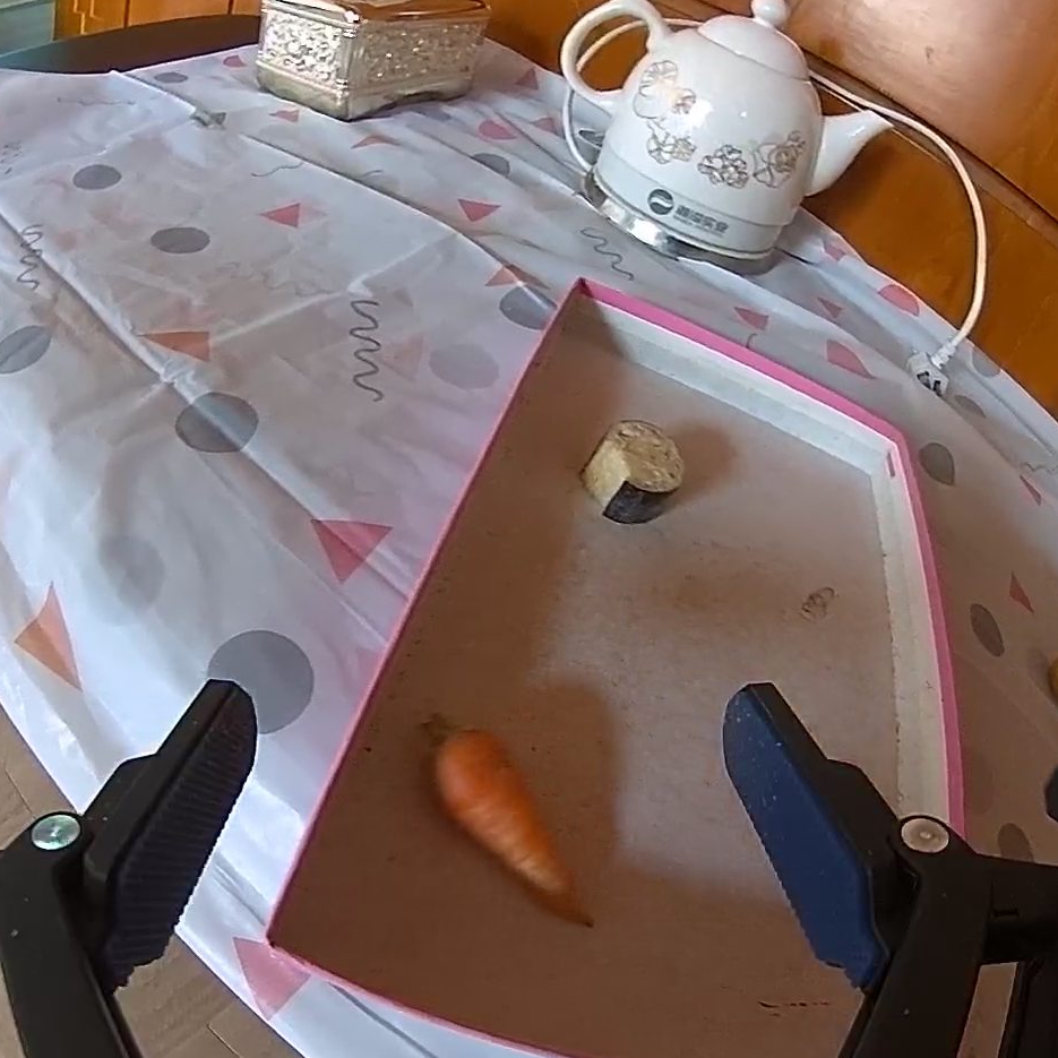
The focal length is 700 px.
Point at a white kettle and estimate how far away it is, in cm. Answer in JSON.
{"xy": [707, 139], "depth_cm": 37.6}
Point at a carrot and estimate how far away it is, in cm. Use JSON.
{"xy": [499, 807], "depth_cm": 15.6}
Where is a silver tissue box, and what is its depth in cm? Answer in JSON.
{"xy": [370, 39], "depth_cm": 42.2}
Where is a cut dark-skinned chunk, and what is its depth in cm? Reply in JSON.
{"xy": [634, 471], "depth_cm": 23.7}
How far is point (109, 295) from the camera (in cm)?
26.6
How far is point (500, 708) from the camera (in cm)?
19.0
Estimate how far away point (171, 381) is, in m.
0.242
